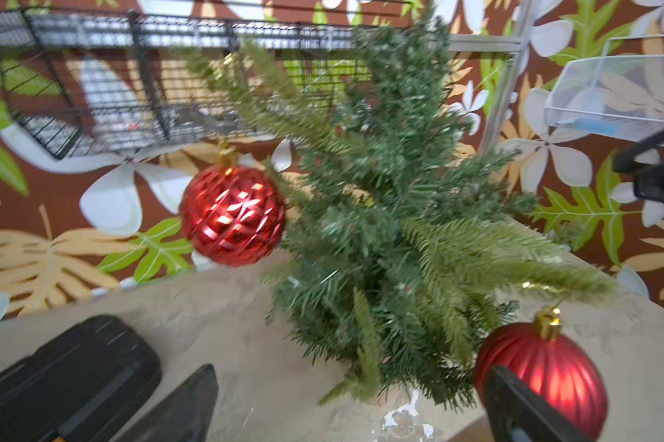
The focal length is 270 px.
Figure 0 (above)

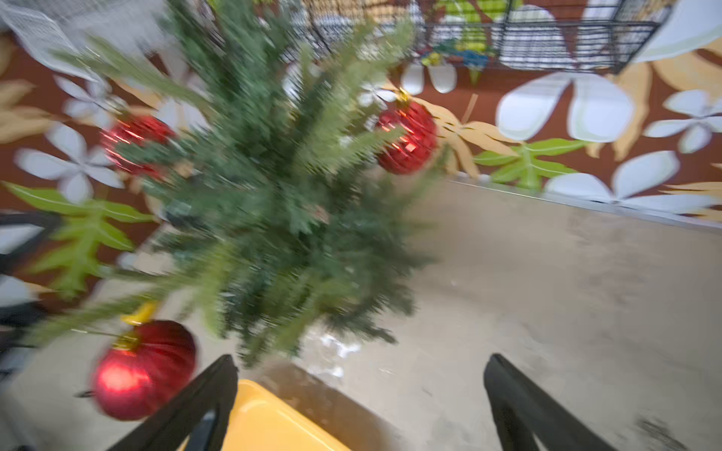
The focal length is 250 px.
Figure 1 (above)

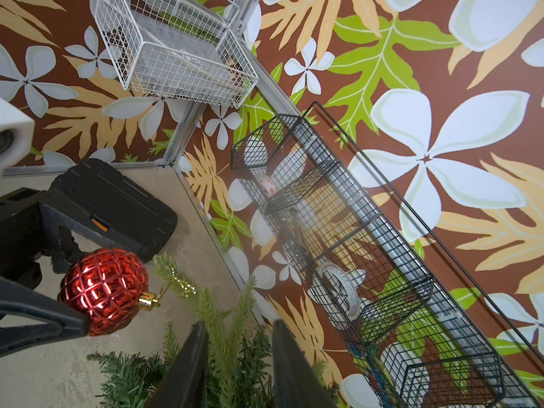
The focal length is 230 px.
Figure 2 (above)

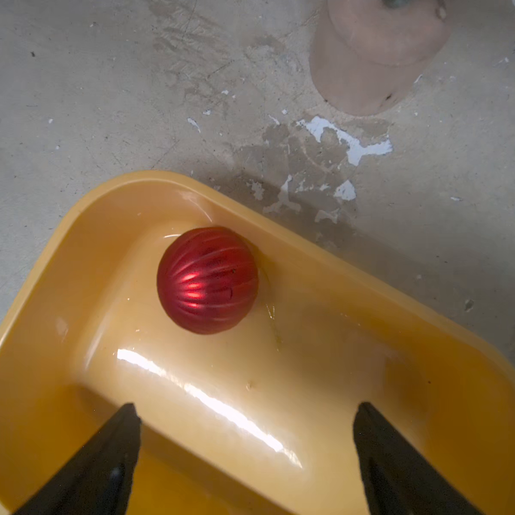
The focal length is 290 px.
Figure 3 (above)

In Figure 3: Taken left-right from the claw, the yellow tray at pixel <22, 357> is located 11.2 cm to the left.
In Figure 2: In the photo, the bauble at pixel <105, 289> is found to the left of the gripper.
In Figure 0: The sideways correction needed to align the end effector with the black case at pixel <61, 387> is 33.1 cm to the left.
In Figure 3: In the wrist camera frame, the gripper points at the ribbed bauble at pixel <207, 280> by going up.
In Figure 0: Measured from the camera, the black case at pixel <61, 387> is 30.9 cm away.
